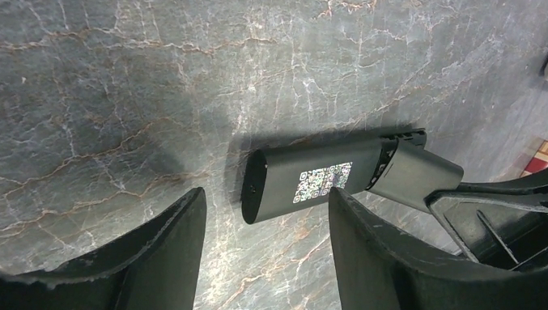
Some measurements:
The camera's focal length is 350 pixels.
The distance from the camera to pixel (402, 257) comes out to 76 millimetres.
The distance from pixel (477, 184) to pixel (152, 141) is 231 millimetres.
The distance from the camera to pixel (152, 141) is 133 millimetres.
